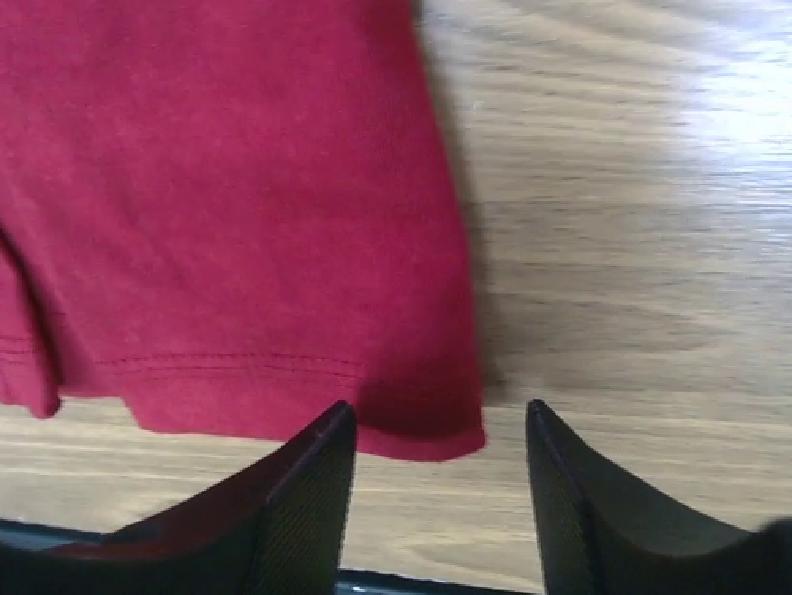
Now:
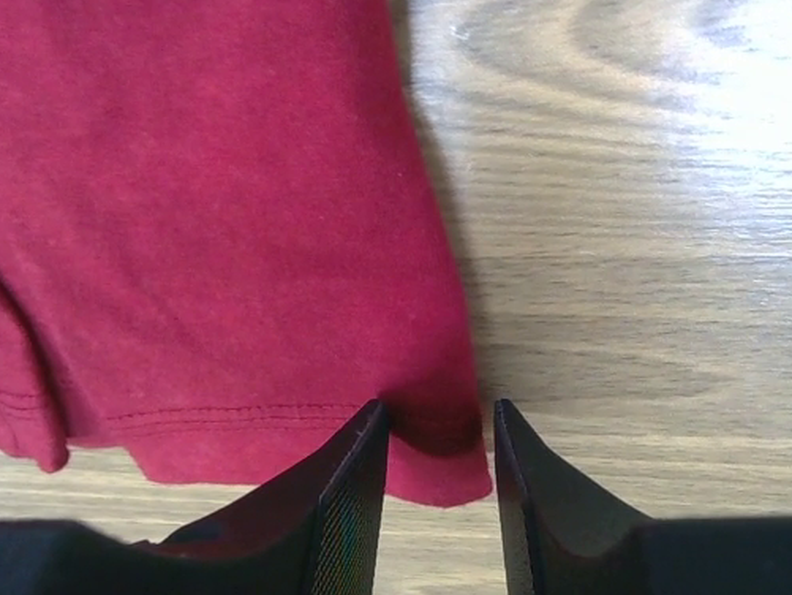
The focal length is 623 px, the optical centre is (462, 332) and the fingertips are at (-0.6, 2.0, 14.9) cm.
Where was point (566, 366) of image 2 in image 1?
[566, 317]
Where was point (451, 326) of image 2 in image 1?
[451, 274]
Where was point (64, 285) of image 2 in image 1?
[59, 223]
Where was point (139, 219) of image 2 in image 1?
[139, 154]
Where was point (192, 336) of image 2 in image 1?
[189, 279]
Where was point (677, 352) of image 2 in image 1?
[678, 303]
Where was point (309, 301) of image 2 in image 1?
[308, 243]
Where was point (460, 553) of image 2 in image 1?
[453, 511]
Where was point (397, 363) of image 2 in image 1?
[394, 310]
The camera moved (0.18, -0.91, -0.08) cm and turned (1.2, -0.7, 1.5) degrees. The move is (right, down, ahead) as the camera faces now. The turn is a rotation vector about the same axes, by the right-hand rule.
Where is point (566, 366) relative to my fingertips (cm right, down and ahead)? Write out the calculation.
In image 1: (566, 317)
Lens distortion: small
With the camera's turn undone = (566, 317) rotated by (-1.2, 0.7, -1.5) degrees = (574, 327)
Disparity in y = 327 - 366 = -39 px
Pixels from centre = 327 - 332 = -5 px
Depth = (focal length * move down - pixels from centre * move ahead) / disparity = (623 * (-0.91) - (-5) * (-0.08)) / (-39) = (-566.93 - 0.4) / (-39) = -567.33 / (-39) = 14.5 cm
Right of the camera = (x - centre x) * depth / focal length = (566 - 462) * 14.5 / 623 = 2.4 cm
Down from the camera = (y - centre y) * depth / focal length = (366 - 332) * 14.5 / 623 = 0.8 cm
From the fingertips = (right, down, depth) - fingertips = (2.4, 0.8, 14.5) - (-0.6, 2.0, 14.9) = (3.0, -1.2, -0.4) cm
Between the fingers? maybe
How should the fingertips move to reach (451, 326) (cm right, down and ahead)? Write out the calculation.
In image 1: (451, 274)
Lens distortion: small
With the camera's turn undone = (451, 274) rotated by (-1.2, 0.7, -1.5) degrees = (457, 287)
Disparity in y = 287 - 326 = -39 px
Pixels from centre = 287 - 332 = -45 px
Depth = (focal length * move down - pixels from centre * move ahead) / disparity = (623 * (-0.91) - (-45) * (-0.08)) / (-39) = (-566.93 - 3.6) / (-39) = -570.53 / (-39) = 14.6 cm
Right of the camera = (x - centre x) * depth / focal length = (451 - 462) * 14.6 / 623 = -0.3 cm
Down from the camera = (y - centre y) * depth / focal length = (326 - 332) * 14.6 / 623 = -0.1 cm
From the fingertips = (right, down, depth) - fingertips = (-0.3, -0.1, 14.6) - (-0.6, 2.0, 14.9) = (0.3, -2.1, -0.3) cm
Between the fingers? maybe
